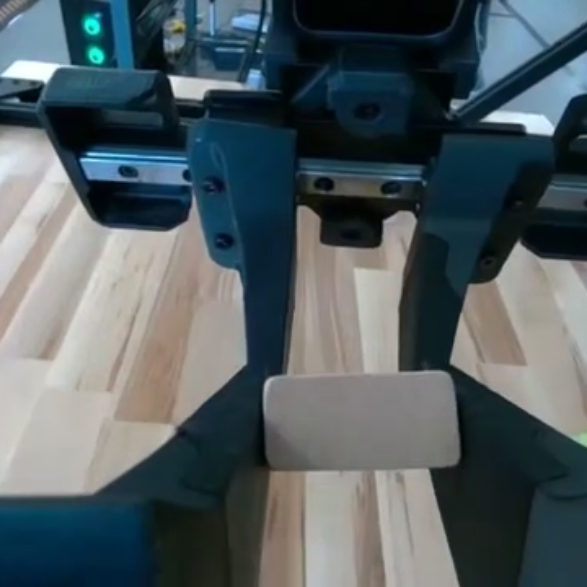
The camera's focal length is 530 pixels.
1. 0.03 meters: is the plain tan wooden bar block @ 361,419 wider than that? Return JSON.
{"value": false}
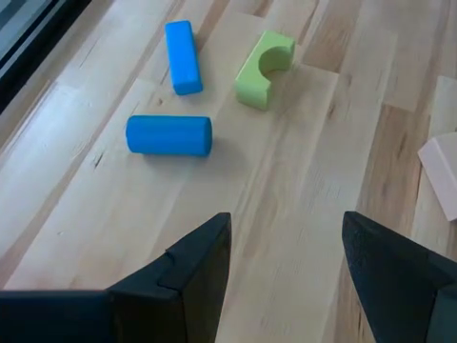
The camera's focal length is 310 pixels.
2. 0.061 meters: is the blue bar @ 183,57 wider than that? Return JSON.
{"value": false}
